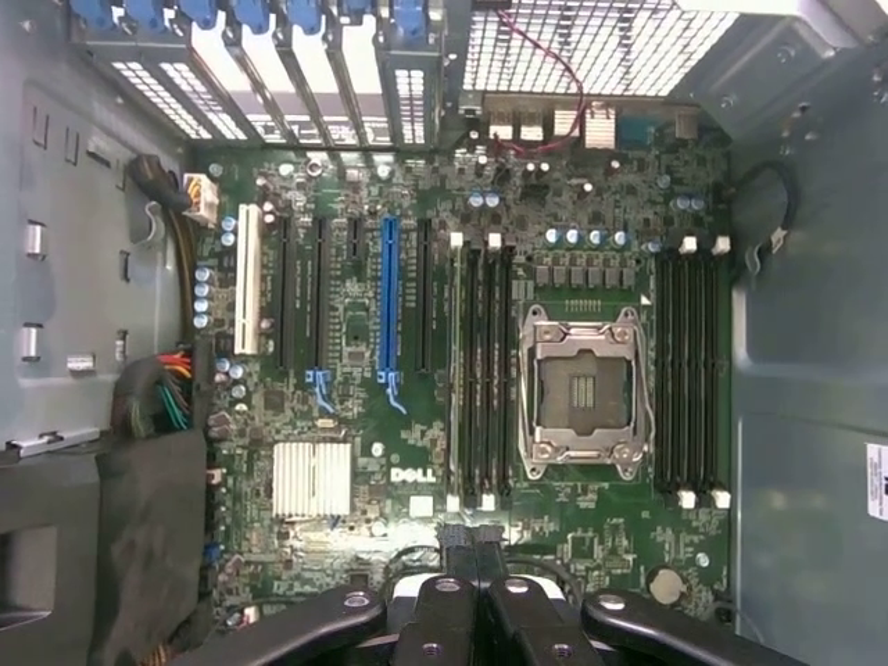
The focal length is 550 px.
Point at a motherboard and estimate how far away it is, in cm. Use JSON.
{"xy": [469, 339], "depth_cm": 32.4}
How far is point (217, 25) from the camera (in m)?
0.216
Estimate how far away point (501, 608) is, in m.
0.093
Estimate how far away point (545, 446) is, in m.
0.318
